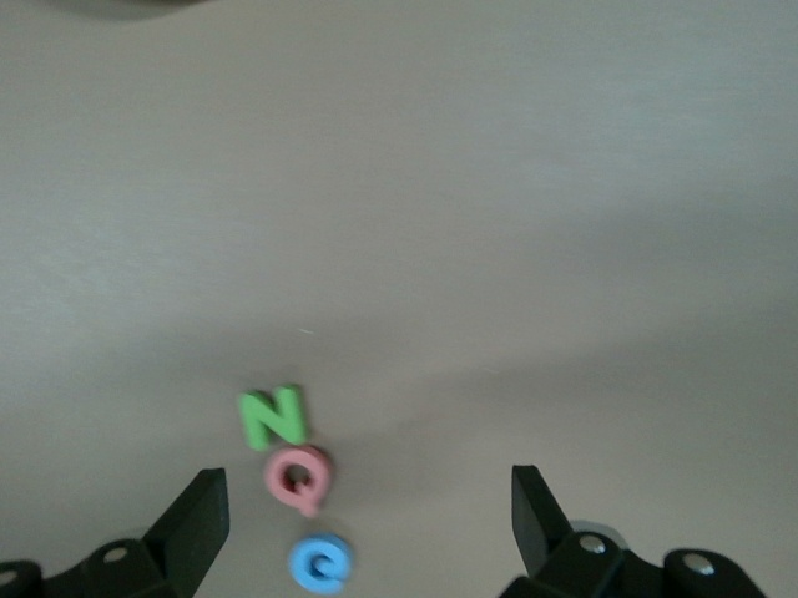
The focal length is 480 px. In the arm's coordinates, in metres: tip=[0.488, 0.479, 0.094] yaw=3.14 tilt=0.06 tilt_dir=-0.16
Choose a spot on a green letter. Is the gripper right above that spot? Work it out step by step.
Green letter: pixel (262, 416)
Where the gripper would land: (390, 391)
Gap right in the picture ≈ -0.069 m
Gap up in the picture ≈ -0.012 m
Picture right, in the arm's axes = (cos(yaw), sin(yaw)) = (cos(3.14), sin(3.14)) = (-1.000, 0.002)
Picture up, in the arm's axes = (-sin(yaw), cos(yaw)) = (-0.002, -1.000)
Move = gap right × picture right + gap up × picture up = -0.069 × (-1.000, 0.002) + (-0.012) × (-0.002, -1.000) = (0.069, 0.012) m
Goal = tip + move = (0.488, 0.479) + (0.069, 0.012) = (0.557, 0.491) m
Distance to move = √(0.069² + 0.012²) = 0.070 m
Lined up (within 0.02 m)? 0.070 ≥ 0.02, so no
